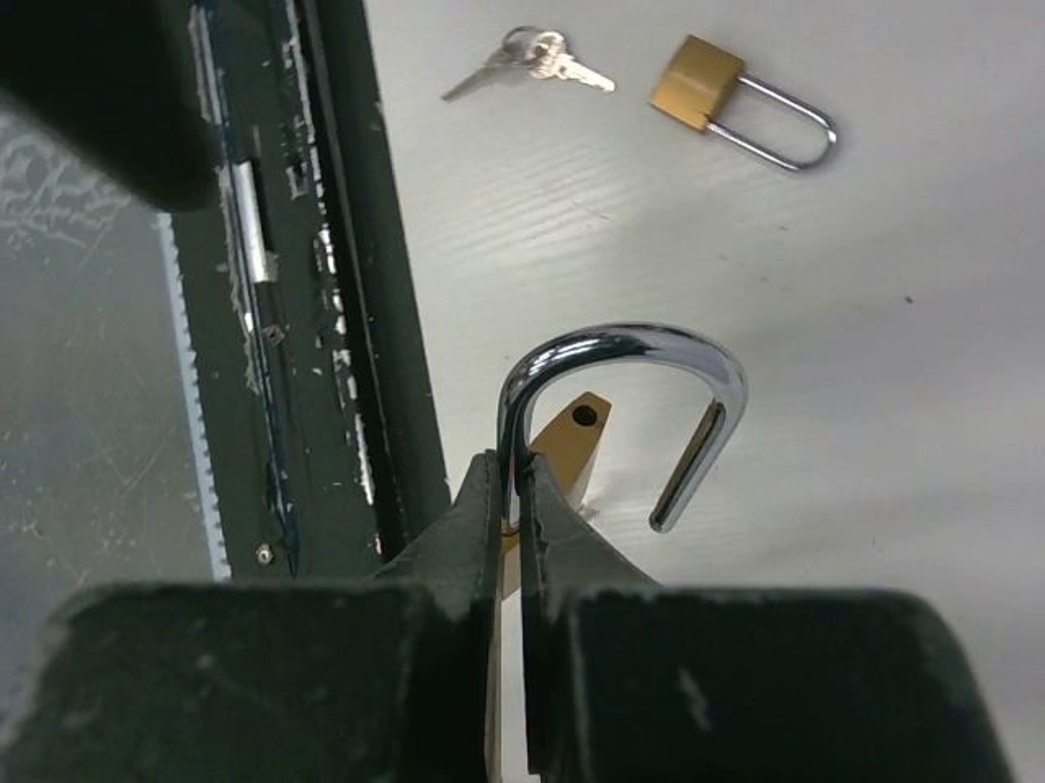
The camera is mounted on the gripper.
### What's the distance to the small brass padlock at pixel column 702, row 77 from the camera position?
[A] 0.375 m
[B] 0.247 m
B

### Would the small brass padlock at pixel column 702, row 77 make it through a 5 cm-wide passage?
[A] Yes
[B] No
A

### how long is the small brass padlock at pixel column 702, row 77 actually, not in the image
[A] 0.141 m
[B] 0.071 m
B

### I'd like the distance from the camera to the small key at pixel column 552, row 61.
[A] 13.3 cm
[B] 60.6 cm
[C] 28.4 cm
C

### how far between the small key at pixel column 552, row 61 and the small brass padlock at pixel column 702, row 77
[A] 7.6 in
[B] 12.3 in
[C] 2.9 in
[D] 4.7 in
C

